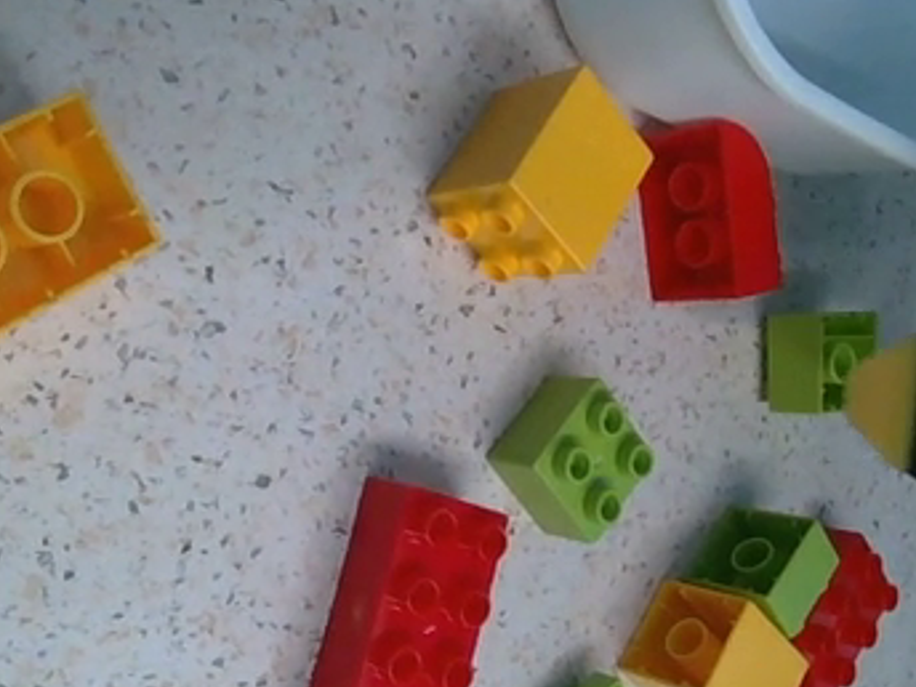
**If the small green brick at (x=573, y=459) is towed to the right on screen, is it being pulled toward the green square brick at (x=770, y=557)?**
yes

**Suppose someone mistakenly exchanged the positions of the small green brick at (x=573, y=459) and the green square brick at (x=770, y=557). Would the green square brick at (x=770, y=557) end up on the left or right of the small green brick at (x=573, y=459) from this camera's view?**
left

